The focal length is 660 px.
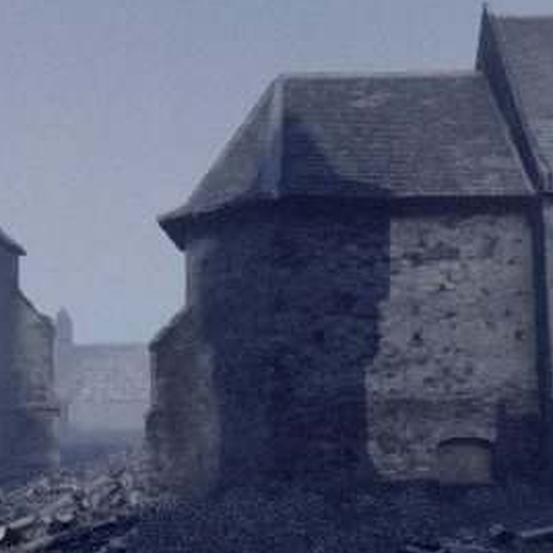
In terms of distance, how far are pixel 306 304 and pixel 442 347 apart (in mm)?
3321

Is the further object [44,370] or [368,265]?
[44,370]

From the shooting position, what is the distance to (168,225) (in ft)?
59.8

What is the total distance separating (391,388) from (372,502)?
268cm

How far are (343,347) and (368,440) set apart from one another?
2.20 metres

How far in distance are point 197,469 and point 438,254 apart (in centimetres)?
802

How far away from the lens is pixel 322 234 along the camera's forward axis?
15546 millimetres

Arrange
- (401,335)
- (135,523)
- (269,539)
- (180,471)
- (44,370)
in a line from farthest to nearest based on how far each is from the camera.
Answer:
(44,370)
(180,471)
(401,335)
(135,523)
(269,539)

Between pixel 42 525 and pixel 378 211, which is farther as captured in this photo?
pixel 378 211

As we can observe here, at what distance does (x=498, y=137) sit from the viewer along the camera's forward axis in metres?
17.0

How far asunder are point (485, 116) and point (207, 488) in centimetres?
1212

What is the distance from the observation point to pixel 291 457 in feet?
47.9

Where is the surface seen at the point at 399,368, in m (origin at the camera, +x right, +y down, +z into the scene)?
(2.87, 2.15, 14.93)

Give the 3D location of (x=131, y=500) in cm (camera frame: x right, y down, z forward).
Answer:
(-329, 516, 1487)

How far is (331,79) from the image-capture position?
19689 mm

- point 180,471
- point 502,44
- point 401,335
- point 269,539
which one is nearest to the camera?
point 269,539

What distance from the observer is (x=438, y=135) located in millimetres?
17152

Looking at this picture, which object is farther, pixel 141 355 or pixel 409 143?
pixel 141 355

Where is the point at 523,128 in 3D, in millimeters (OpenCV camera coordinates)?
(6016, -3504, 16111)

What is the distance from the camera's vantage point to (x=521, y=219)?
15.5 m

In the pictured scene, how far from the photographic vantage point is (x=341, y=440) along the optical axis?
48.1 ft

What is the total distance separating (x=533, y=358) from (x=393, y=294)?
3642 mm

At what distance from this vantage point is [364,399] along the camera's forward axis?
48.6 ft
